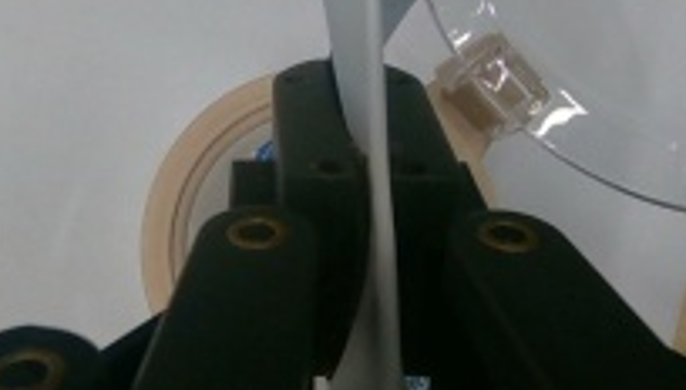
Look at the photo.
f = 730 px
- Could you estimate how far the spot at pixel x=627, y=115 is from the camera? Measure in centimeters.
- ~14.2 cm
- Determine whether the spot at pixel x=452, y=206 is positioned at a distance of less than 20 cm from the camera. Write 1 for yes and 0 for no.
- 1
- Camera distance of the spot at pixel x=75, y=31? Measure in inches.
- ~9.6 in
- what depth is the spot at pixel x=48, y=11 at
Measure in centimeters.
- ~24.2 cm
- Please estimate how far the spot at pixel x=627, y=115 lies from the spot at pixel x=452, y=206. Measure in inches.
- ~2.7 in
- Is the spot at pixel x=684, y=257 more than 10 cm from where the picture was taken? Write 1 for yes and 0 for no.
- 1
